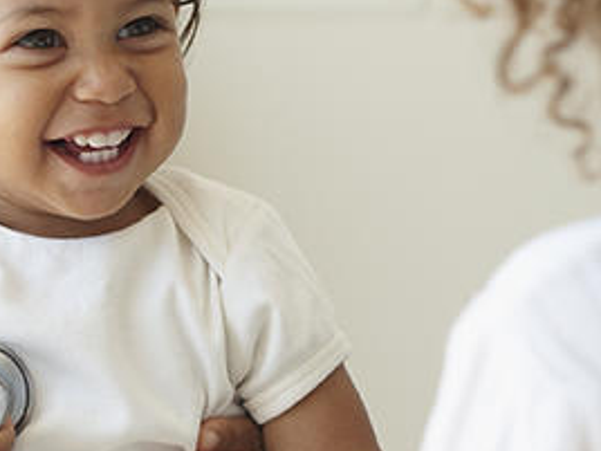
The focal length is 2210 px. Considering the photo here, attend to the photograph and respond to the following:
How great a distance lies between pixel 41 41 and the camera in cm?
131

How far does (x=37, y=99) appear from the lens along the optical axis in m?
1.28

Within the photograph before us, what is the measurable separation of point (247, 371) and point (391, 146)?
9.14 feet

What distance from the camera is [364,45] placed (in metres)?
4.09

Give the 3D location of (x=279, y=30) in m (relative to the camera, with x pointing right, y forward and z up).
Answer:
(-0.04, 4.06, 0.36)

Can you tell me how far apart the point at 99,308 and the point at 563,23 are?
0.54m

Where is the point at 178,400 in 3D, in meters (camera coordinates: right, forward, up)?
(-0.07, 1.31, -0.10)

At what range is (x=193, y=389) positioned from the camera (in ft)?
4.30

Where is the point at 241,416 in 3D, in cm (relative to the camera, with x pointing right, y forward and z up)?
(-4, 133, -11)

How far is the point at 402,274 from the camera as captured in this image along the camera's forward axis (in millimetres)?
4149

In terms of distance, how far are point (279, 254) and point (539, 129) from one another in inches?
88.8

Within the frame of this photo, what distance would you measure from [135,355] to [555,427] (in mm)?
608

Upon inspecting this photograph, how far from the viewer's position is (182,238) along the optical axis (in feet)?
4.47

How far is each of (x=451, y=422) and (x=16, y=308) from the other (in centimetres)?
57

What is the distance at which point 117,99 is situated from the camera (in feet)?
4.21

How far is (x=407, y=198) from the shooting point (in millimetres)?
4125

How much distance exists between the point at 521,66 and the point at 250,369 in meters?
1.90

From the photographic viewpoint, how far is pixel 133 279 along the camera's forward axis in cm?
133
